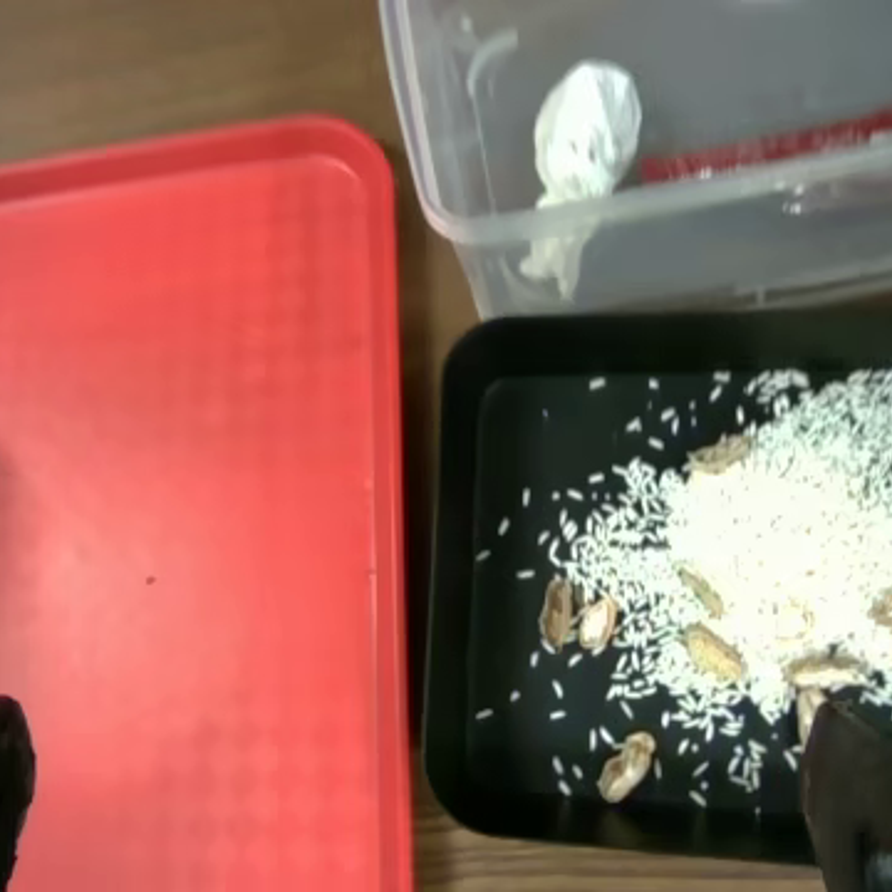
[INFO] the shallow black tray at pixel (531, 429) lateral offset from jaws: 4.7 centimeters right
[INFO] gripper advance to level with the shallow black tray at pixel (531, 429): 23.8 centimeters
